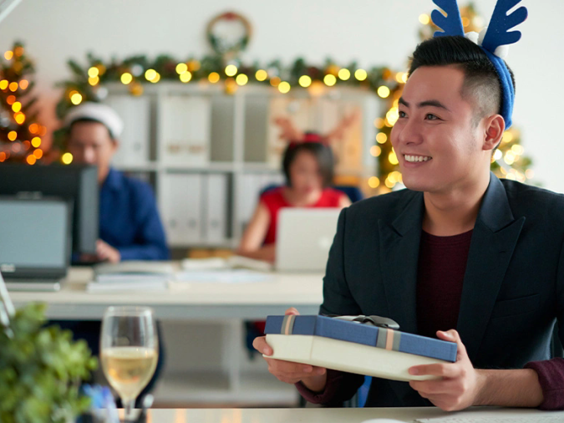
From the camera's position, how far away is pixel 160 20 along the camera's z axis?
4.55 meters

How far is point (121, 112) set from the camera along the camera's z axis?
412 cm

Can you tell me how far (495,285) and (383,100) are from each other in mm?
3233

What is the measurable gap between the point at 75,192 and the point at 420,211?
1365mm

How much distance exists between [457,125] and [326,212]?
131 cm

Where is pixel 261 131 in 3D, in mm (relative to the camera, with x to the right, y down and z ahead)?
(-145, -554, 4534)

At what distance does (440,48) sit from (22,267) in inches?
61.3

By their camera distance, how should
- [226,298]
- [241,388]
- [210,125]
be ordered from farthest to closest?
[210,125] → [241,388] → [226,298]

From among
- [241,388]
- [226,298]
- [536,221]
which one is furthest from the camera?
[241,388]

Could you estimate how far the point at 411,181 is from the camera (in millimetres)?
1287

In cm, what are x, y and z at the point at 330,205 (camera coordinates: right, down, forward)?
(26, -3, 344)

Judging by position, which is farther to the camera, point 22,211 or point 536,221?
point 22,211

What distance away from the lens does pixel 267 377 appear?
392cm

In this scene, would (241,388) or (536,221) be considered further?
(241,388)

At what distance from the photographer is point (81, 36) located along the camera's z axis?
4.49 meters

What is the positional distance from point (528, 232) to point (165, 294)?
1.22 m

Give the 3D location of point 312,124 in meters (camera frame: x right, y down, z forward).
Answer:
(0.20, -0.56, 4.22)

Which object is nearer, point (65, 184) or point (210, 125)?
point (65, 184)

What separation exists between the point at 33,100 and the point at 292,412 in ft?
11.4

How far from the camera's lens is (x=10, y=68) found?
3933mm

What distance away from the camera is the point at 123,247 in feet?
10.4

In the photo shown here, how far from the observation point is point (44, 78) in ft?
14.5

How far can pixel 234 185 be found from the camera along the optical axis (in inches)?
168
